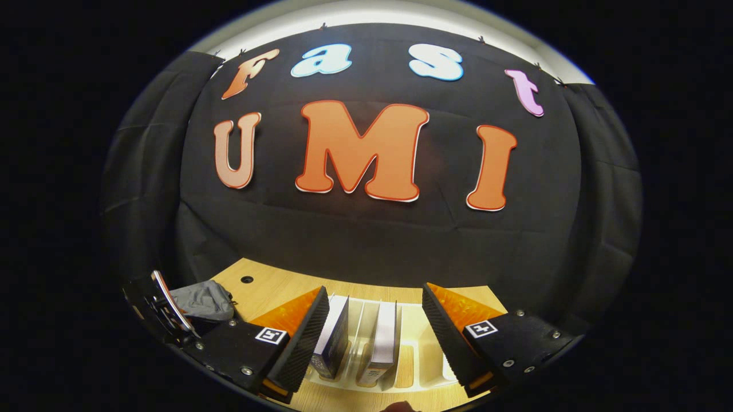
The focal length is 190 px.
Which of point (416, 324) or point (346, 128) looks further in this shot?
point (346, 128)

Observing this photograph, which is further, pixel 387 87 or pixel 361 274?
pixel 361 274

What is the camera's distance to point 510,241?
0.497 metres

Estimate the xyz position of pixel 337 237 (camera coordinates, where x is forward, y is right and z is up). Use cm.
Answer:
(57.9, -9.6, -10.0)

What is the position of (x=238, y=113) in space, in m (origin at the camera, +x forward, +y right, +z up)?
(0.474, -0.495, 0.423)

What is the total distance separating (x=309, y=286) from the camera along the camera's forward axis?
600 millimetres

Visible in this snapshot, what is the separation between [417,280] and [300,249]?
1.448 ft

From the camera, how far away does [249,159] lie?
51.9 cm

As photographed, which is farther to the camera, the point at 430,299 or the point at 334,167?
the point at 334,167

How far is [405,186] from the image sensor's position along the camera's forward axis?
483 mm

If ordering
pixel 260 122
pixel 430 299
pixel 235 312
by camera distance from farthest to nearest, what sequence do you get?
pixel 260 122 > pixel 235 312 > pixel 430 299

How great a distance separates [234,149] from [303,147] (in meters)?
0.312

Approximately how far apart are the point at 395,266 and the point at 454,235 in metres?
0.226

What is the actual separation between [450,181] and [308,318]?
0.483 m

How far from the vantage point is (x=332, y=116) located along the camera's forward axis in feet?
1.476

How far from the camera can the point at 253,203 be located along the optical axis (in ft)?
1.906

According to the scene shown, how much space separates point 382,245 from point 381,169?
0.263 metres

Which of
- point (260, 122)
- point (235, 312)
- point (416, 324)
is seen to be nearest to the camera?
point (416, 324)

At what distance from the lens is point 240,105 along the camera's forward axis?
1.525 feet

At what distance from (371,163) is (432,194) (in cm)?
18.9

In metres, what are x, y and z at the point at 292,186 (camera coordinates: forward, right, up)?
(0.535, -0.234, 0.083)

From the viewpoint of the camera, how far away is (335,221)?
1.828 ft

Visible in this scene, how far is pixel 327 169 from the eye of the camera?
49.8 cm
